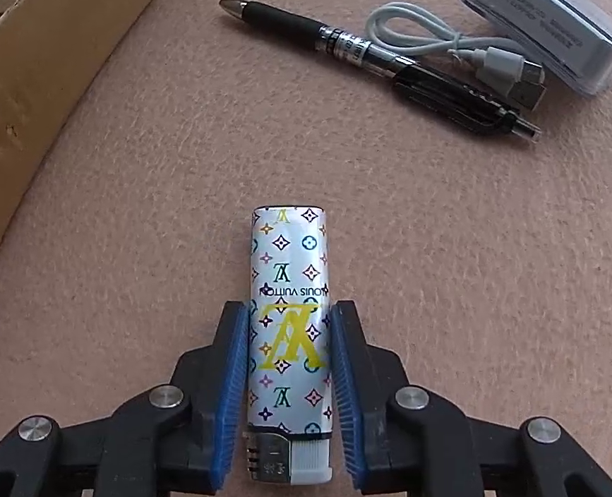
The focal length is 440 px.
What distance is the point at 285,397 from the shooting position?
0.348 ft

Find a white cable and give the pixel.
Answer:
[455,43]

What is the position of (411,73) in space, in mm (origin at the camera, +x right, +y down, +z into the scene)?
(41, -66, 153)

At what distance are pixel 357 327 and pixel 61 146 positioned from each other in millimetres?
139

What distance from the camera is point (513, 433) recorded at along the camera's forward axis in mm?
75

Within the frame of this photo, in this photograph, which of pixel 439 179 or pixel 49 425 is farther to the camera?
pixel 439 179

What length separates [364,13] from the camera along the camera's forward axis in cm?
17.7

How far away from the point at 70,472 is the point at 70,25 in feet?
0.493

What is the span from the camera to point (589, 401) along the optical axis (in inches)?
4.64

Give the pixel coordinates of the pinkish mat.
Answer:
(603, 313)

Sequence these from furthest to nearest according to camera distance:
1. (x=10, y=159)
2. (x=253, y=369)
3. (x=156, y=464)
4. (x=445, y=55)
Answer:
1. (x=445, y=55)
2. (x=10, y=159)
3. (x=253, y=369)
4. (x=156, y=464)

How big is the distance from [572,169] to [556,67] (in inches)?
1.60

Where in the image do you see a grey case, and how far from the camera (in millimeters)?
[547, 22], 125 millimeters

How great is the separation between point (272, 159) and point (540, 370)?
0.117 meters

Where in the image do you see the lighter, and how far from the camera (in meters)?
(289, 339), 0.111 meters

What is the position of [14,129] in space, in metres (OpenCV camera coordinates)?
(-0.104, -0.040, 0.126)

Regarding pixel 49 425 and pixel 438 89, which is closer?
pixel 49 425

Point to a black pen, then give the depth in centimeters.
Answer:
(377,58), 15.6 centimeters

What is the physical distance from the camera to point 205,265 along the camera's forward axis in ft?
0.457

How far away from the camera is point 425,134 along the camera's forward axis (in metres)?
0.153

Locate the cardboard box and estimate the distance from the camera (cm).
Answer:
(60,64), 13.7 cm

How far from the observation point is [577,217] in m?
0.140

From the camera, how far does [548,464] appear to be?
2.38 inches
